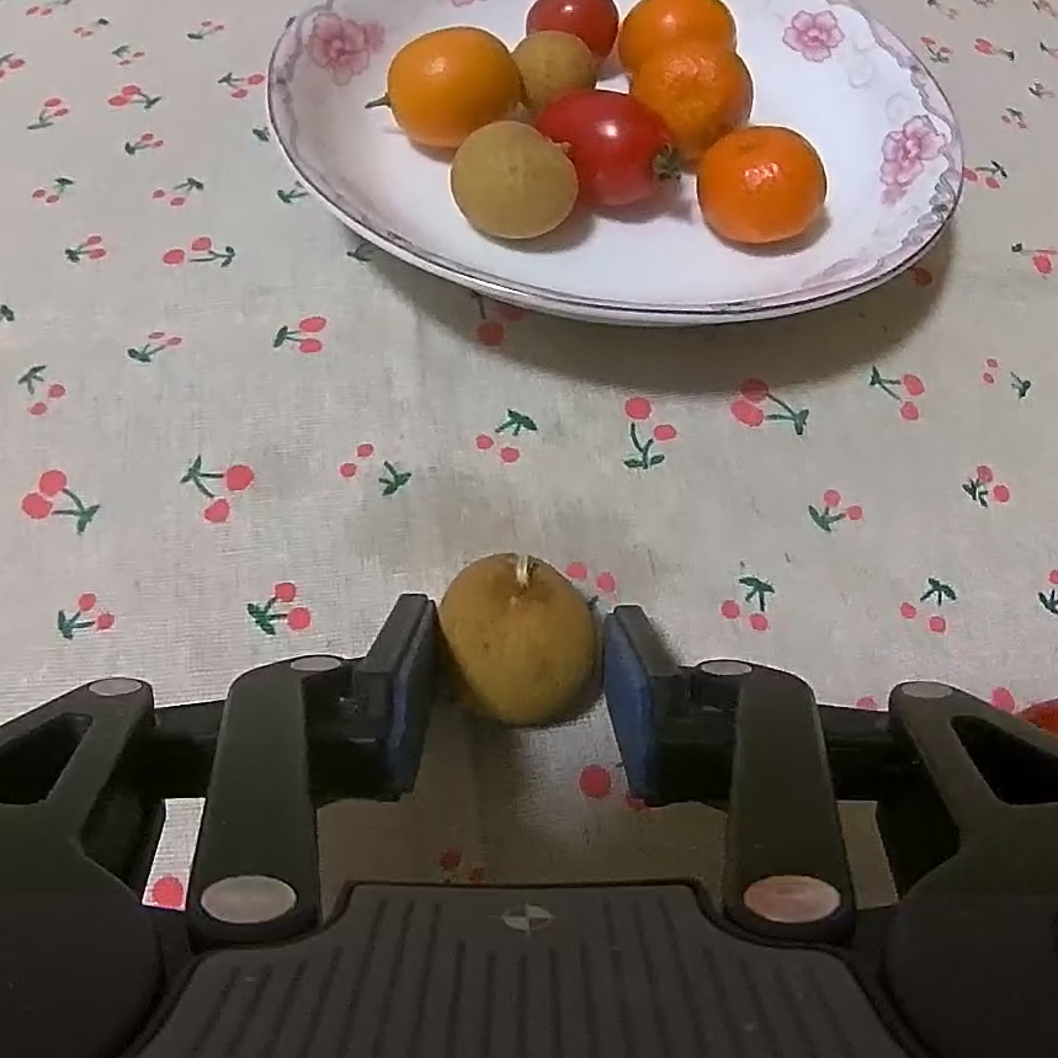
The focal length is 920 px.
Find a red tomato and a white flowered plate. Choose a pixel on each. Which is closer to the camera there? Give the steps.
Red tomato: at (613, 137), depth ≈ 22.1 cm
White flowered plate: at (833, 75), depth ≈ 26.7 cm
Depths: 22.1 < 26.7
Closer: red tomato
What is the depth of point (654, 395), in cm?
21.1
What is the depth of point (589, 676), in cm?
15.5
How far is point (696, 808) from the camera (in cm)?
15.8
